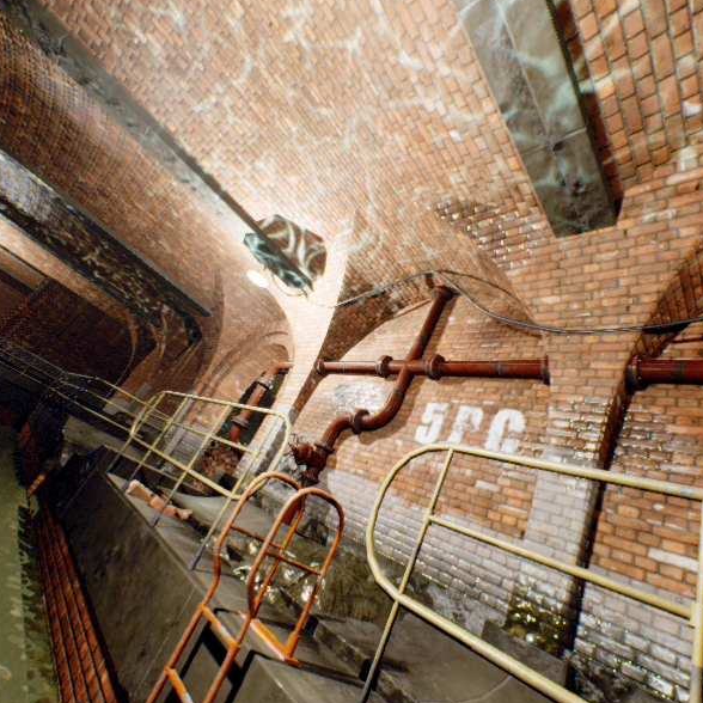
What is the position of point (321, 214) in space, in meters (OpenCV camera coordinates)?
(-0.48, -2.18, 6.14)

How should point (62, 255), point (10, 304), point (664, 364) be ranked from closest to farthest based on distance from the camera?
point (664, 364) → point (62, 255) → point (10, 304)

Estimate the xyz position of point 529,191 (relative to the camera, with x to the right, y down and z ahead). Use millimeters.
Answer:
(1878, -1686, 4041)

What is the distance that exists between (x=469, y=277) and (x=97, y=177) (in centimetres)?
812

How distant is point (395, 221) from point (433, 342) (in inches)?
76.1

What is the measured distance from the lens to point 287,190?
5.96 metres

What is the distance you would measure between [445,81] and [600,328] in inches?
112

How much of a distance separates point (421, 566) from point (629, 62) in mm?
4805

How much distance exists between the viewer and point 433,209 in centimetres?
502

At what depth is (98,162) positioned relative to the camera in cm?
789

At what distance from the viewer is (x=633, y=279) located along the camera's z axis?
146 inches

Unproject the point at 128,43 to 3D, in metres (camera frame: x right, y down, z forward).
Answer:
(-2.81, -3.88, 4.89)

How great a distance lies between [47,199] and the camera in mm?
10647

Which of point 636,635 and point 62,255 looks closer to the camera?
point 636,635

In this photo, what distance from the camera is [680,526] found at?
294cm

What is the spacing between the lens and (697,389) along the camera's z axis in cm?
342

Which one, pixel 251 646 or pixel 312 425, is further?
pixel 312 425

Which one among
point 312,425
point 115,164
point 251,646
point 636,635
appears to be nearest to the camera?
point 251,646

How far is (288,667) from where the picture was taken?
76.9 inches

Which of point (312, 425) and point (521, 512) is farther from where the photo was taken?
point (312, 425)

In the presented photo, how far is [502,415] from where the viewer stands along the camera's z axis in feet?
14.8

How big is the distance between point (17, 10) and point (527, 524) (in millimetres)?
8335

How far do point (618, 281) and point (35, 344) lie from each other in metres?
20.3
